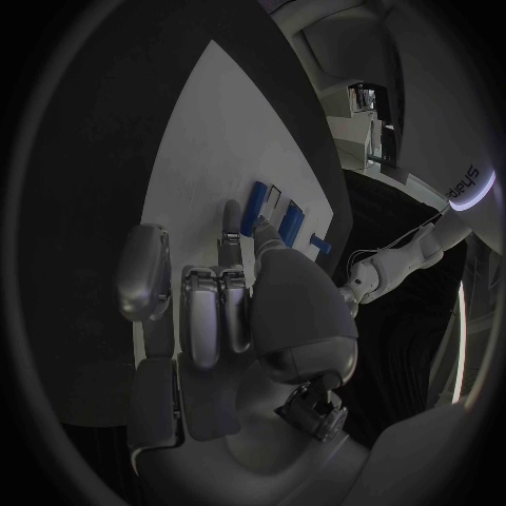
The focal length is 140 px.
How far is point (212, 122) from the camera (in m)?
0.099
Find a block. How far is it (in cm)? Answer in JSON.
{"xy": [292, 221], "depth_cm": 17.4}
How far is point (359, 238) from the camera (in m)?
1.038
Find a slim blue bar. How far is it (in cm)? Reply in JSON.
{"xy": [256, 207], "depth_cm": 14.5}
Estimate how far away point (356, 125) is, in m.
0.917
